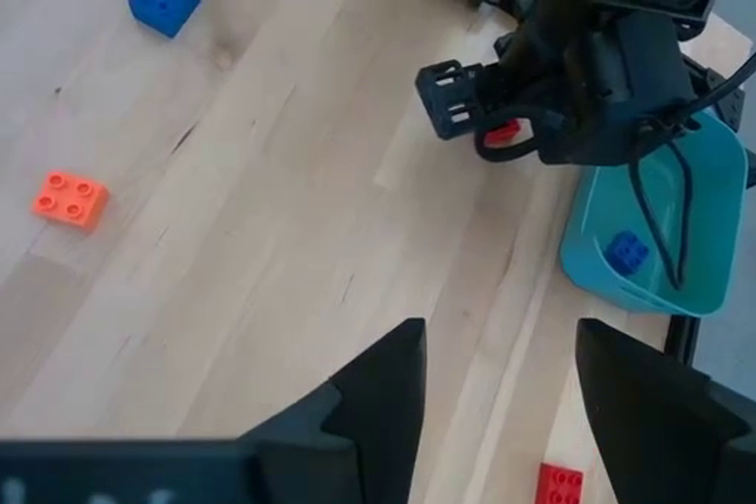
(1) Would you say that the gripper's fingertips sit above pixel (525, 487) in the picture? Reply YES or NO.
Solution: YES
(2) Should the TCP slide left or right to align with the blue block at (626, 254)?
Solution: right
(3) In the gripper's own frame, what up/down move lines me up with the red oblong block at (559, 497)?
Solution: down by 26.6 cm
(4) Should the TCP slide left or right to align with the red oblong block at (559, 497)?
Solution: right
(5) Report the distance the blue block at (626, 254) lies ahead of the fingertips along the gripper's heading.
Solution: 35.1 cm
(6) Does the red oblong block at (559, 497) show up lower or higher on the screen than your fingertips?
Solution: lower
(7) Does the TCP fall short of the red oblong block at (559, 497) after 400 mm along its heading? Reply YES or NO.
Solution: NO
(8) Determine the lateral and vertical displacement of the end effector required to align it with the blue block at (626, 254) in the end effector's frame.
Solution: right by 16.5 cm, down by 9.9 cm
